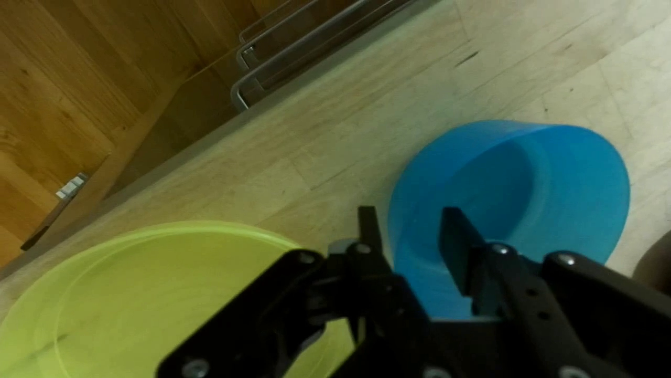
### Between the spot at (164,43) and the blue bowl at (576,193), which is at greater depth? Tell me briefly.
The spot at (164,43).

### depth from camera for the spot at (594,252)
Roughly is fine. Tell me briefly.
The depth is 20 centimetres.

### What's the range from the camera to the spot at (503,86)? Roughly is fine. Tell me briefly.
19 centimetres, roughly.

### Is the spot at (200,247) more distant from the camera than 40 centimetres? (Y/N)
N

